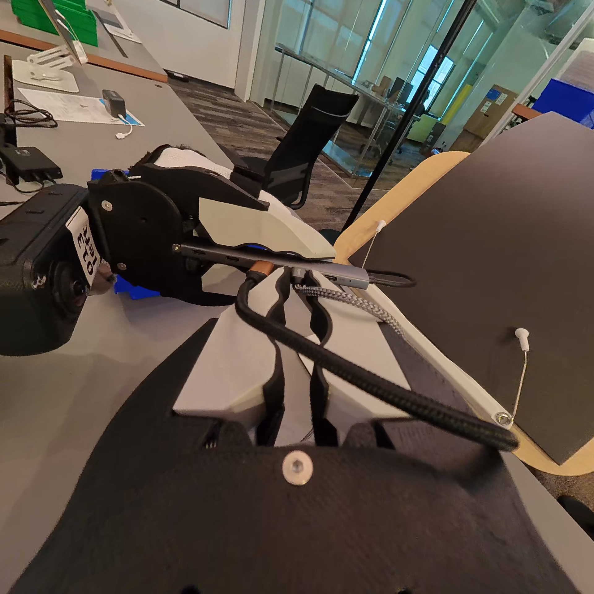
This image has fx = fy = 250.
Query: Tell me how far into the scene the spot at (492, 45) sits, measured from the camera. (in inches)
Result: About 157.5 in
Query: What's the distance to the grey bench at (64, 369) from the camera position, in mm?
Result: About 296 mm
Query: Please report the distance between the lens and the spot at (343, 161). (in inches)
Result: About 146.4 in
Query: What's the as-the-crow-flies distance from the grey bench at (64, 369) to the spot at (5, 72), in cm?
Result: About 121.9 cm
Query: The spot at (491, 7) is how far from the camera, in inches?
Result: About 146.4 in
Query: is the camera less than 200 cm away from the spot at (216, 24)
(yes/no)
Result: No
